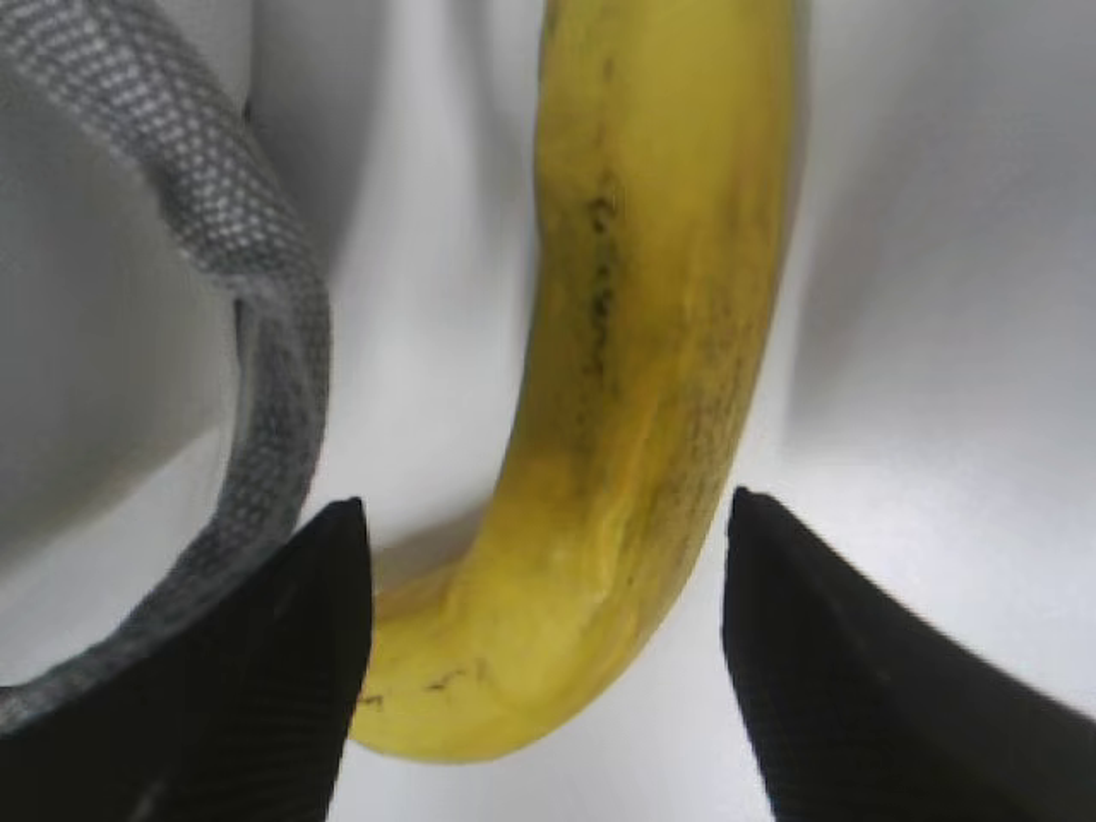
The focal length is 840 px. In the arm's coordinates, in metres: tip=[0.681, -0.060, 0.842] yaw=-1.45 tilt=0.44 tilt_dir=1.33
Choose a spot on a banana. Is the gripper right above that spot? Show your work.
Banana: at (670, 259)
Spot straight below the gripper: (567, 529)
Error right in the picture ≈ 0.014 m
Error up in the picture ≈ 0.043 m
Picture right, in the arm's axes = (cos(yaw), sin(yaw)) = (cos(-1.45), sin(-1.45)) = (0.121, -0.993)
Picture up, in the arm's axes = (-sin(yaw), cos(yaw)) = (0.993, 0.121)
Move = error right * picture right + error up * picture up = 0.014 * (0.121, -0.993) + 0.043 * (0.993, 0.121) = (0.044, -0.009) m
Goal = tip + move = (0.681, -0.060) + (0.044, -0.009) = (0.725, -0.069) m
Length of the move = sqrt(0.044^2 + (-0.009)^2) = 0.045 m
Lined up (within 0.02 m)? 0.045 >= 0.02, so no
